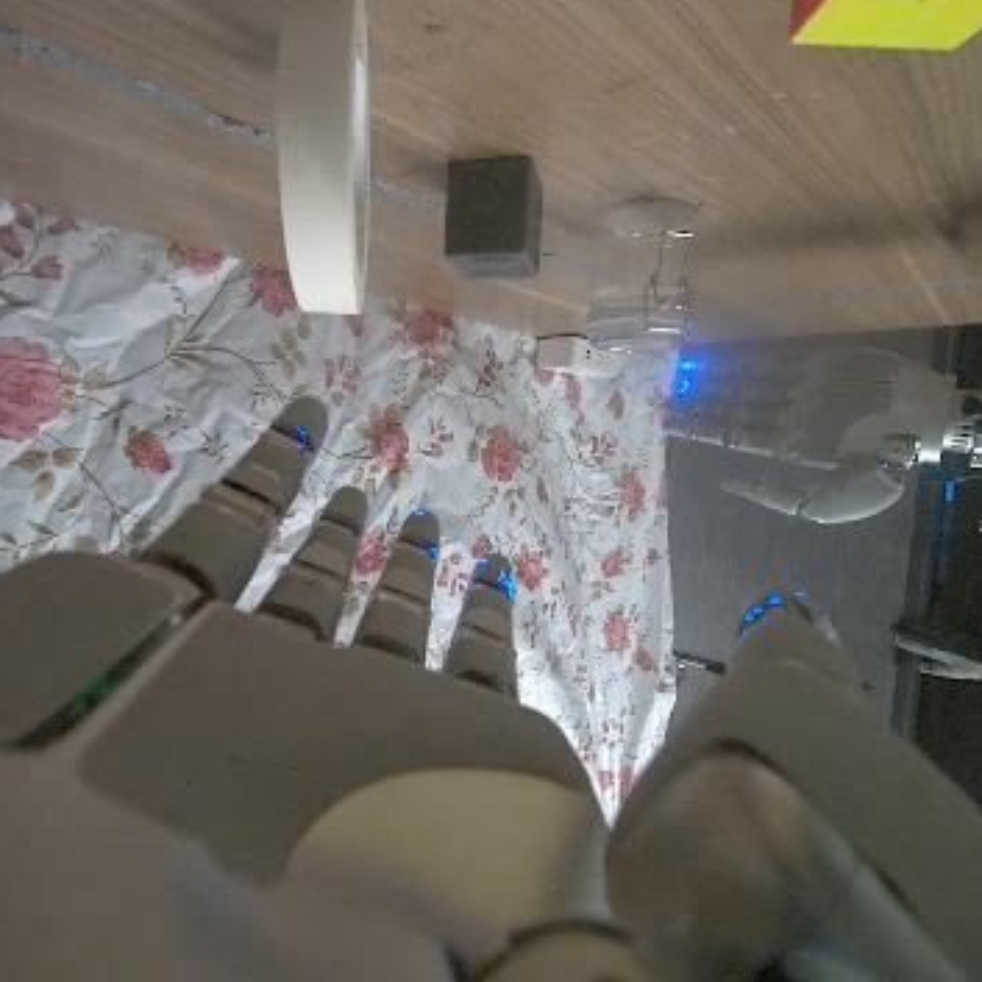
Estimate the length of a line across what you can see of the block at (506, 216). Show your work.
Physical span ≈ 5.9 cm
Edges: (446, 216), (541, 216)
Span in the image = 541 − 446 = 95 px
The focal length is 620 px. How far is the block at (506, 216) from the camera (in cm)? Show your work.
Depth = focal length × physical span / span in the image = 620 × 5.9 / 95 = 38.5 cm
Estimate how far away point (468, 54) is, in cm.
27.9
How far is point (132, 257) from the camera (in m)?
0.564
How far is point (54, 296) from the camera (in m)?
0.525
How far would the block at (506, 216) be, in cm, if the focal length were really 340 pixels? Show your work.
Depth = focal length × physical span / span in the image = 340 × 5.9 / 95 = 21.1 cm
